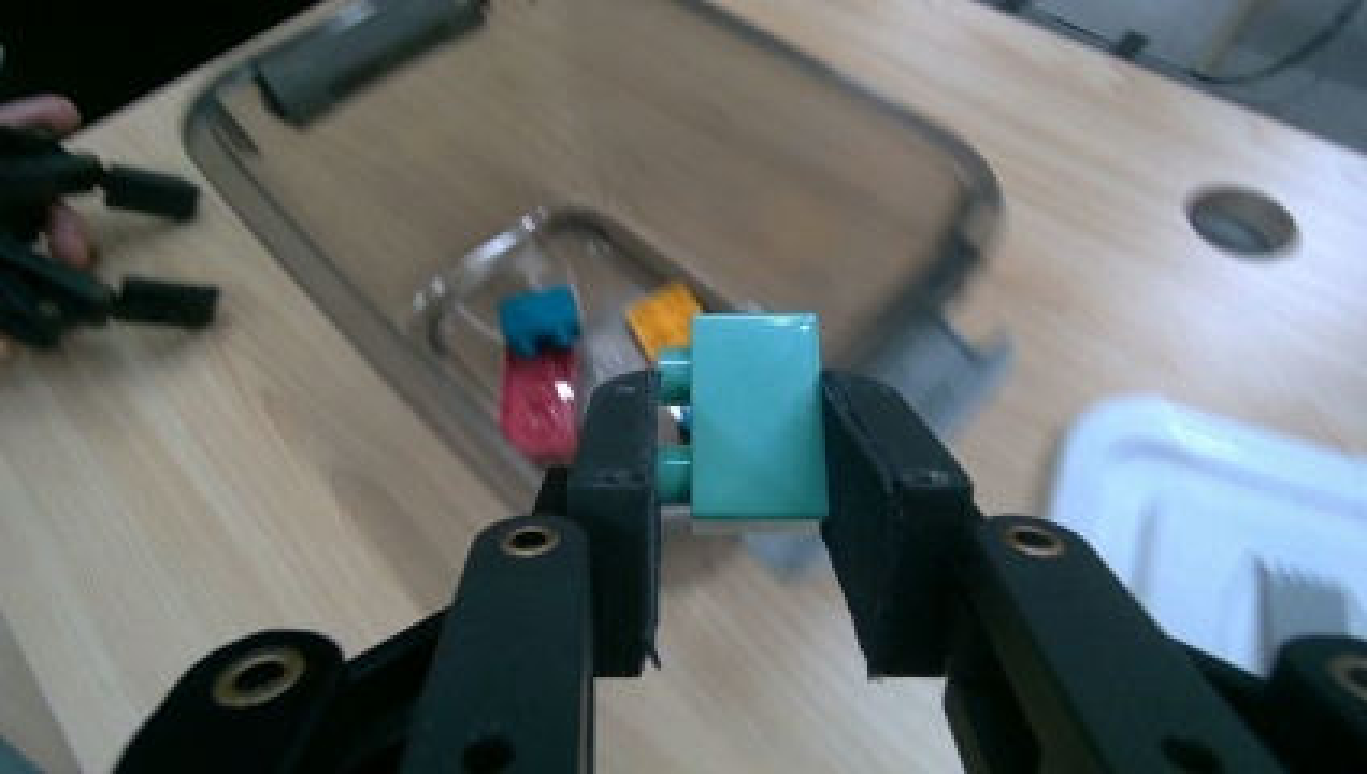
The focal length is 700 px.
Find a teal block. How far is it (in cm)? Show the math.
Pixel: (756, 488)
Endpoints: (693, 424), (819, 418)
Span in pixels = sqrt((819 - 693)^2 + (424 - 418)^2) = 126 px
Physical span ≈ 1.7 cm
Distance = focal length * physical span / span in pixels = 700 * 1.7 / 126 = 9.4 cm
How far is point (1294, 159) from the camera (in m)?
0.368
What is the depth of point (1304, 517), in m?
0.264
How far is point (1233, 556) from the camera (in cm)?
25.7
